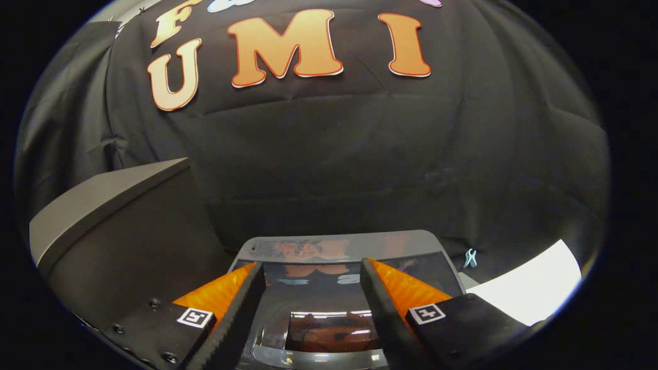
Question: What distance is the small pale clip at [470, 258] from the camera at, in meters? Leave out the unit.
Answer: 0.957

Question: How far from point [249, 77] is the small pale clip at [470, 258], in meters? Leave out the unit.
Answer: 1.545

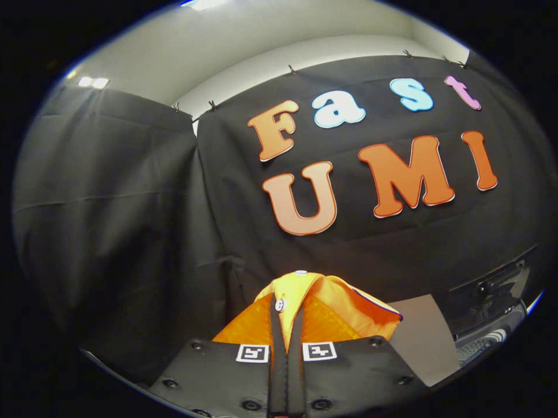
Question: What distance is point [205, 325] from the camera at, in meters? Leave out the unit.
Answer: 0.594

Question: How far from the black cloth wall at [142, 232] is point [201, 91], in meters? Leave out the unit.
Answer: 1.401

